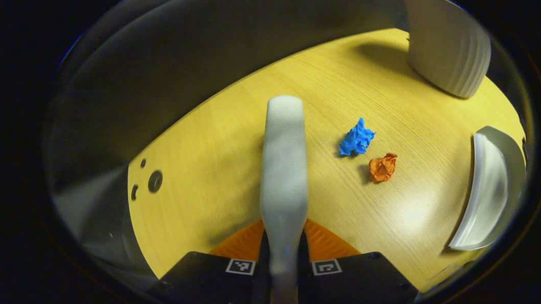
The camera is separated from the orange paper ball seen at (383, 167) by 136 mm.
Of the small broom seen at (283, 163) and the blue paper ball seen at (356, 138), the lower depth value goes to the small broom.
The camera depth at the wooden tabletop seen at (200, 163) is 236 mm.
The segment joining point (349, 228) and the orange paper ball seen at (383, 167) has a length of 77 mm.
As the crow flies, the small broom seen at (283, 163) to point (339, 135) is 101 mm.
The image puts point (339, 229) at a depth of 137 mm.
